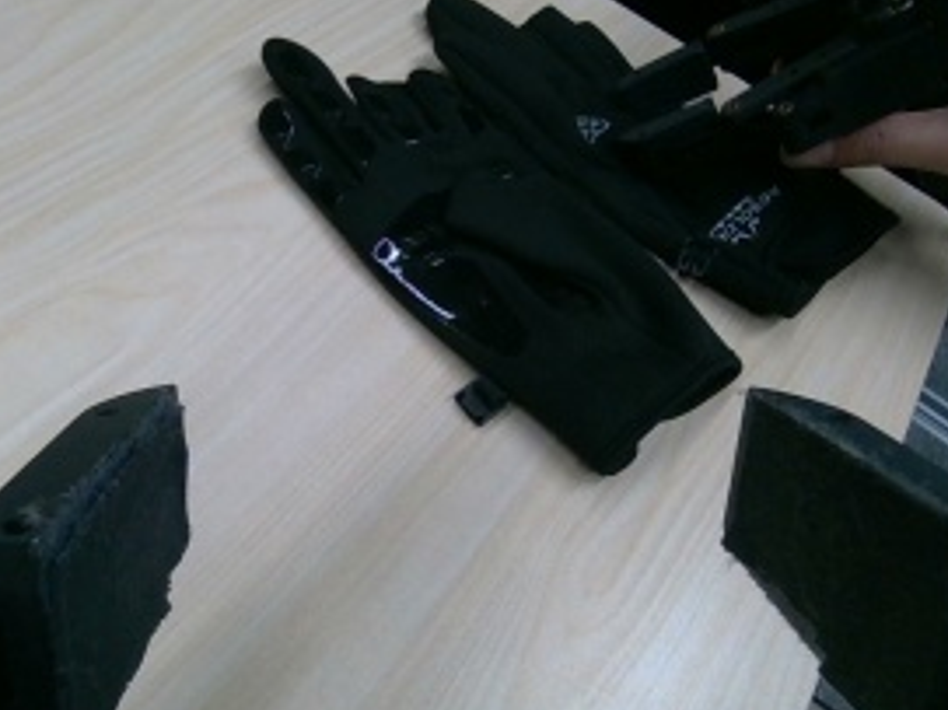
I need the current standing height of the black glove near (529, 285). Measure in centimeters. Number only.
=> 2.3
